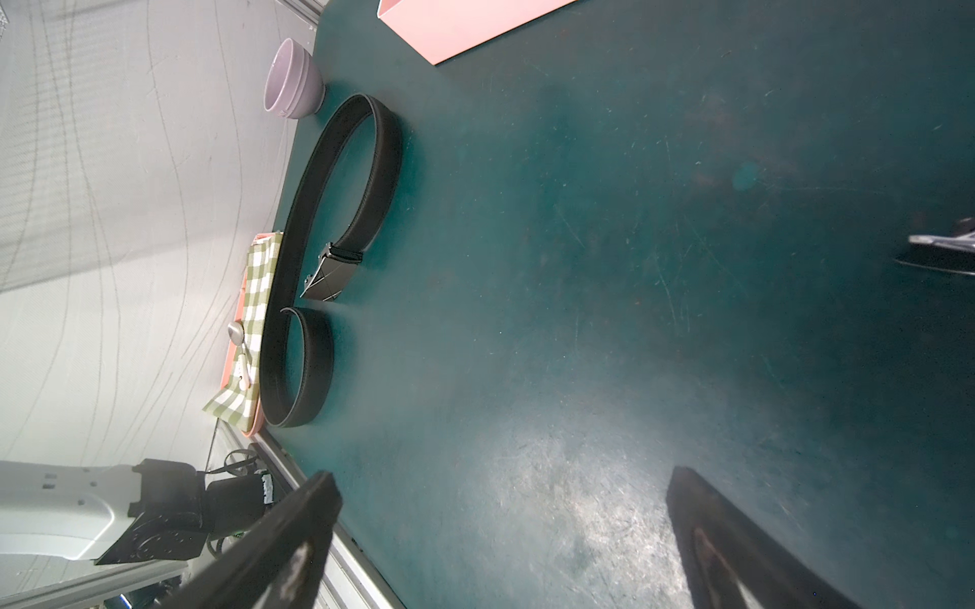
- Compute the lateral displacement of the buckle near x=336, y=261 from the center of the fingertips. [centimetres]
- Roughly 19 centimetres to the left.
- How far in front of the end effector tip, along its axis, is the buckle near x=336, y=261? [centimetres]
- The buckle near x=336, y=261: 32 centimetres.
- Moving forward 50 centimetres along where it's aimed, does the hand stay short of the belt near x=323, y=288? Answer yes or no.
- No.
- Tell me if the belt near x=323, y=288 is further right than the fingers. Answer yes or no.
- No.
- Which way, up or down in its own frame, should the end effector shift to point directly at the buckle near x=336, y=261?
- Move the gripper down.
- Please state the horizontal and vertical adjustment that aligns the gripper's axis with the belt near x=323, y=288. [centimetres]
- It's 22 centimetres to the left and 9 centimetres down.
